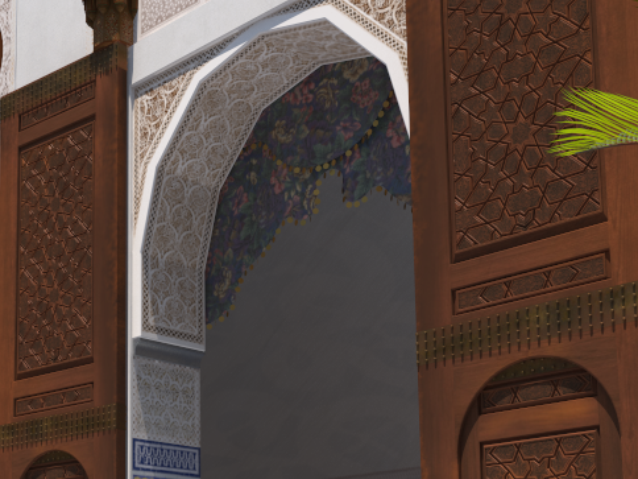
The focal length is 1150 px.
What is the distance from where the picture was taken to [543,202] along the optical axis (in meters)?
2.52

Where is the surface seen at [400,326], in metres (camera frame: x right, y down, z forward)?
(0.40, 0.43, 5.74)

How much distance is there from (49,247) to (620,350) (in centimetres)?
200

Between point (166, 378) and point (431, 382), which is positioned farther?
point (166, 378)

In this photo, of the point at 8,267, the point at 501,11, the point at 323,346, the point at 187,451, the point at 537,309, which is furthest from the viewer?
the point at 323,346

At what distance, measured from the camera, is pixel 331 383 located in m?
5.95

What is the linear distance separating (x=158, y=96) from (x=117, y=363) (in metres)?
0.82

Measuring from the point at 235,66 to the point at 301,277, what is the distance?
2.91m

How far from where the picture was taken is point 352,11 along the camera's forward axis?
3114 mm

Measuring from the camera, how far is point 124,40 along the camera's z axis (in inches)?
146

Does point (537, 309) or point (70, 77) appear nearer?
point (537, 309)

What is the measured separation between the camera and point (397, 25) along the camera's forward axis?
2999 mm

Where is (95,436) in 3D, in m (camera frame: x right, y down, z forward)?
(-0.66, 0.57, 3.34)

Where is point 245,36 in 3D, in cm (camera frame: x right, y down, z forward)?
(-21, -55, 338)

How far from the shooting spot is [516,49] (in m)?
2.66

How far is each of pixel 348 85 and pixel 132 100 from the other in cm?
69

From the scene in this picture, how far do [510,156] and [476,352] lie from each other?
0.43m

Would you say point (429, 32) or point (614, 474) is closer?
point (614, 474)

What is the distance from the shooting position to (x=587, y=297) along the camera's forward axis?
2.38 metres

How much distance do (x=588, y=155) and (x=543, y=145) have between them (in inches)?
4.5

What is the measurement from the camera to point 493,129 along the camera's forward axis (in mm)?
2650

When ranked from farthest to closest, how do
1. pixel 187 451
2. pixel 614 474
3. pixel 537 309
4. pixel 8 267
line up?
pixel 8 267 > pixel 187 451 > pixel 537 309 > pixel 614 474

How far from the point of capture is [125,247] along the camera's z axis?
351 centimetres
